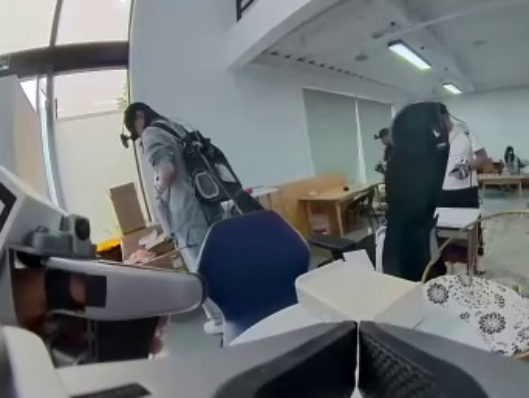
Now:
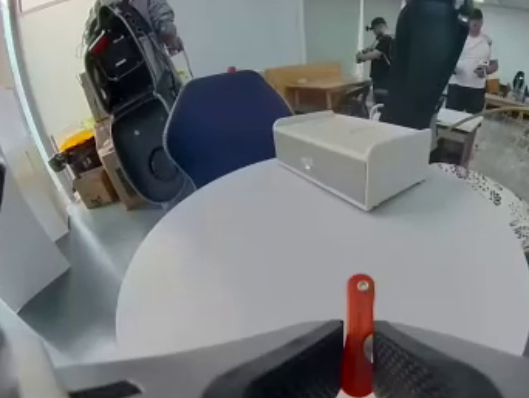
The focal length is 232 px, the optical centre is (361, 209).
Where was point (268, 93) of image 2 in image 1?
[284, 232]
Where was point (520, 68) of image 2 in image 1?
[508, 144]
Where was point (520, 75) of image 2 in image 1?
[509, 149]
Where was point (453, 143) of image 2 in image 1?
[459, 240]
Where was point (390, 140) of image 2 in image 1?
[392, 302]
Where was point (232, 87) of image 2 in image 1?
[253, 231]
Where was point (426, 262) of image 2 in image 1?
out of view
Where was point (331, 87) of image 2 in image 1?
[339, 197]
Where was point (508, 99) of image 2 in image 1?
[504, 175]
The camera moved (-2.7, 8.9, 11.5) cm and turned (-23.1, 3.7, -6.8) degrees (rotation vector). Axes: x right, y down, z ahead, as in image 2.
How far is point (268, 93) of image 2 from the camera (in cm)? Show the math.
Match in image 1: (284, 232)
Lens distortion: too large to triangulate
Estimated depth ≈ 75.0 cm
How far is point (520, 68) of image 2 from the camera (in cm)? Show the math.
Match in image 1: (508, 144)
Lens distortion: too large to triangulate
Estimated depth ≈ 391.0 cm
